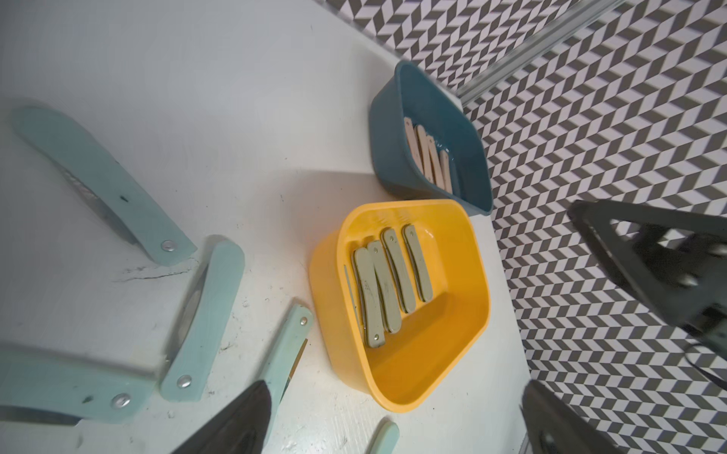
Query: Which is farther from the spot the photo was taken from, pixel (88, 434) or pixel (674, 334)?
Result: Pixel (674, 334)
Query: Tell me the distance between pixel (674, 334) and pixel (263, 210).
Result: 75.1 centimetres
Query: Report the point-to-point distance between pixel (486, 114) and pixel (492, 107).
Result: 1.9 centimetres
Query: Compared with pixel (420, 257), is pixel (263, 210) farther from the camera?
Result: No
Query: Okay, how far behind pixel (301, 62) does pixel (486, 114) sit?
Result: 39.3 centimetres
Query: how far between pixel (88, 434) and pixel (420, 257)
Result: 31.9 centimetres
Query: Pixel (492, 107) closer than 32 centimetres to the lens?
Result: No
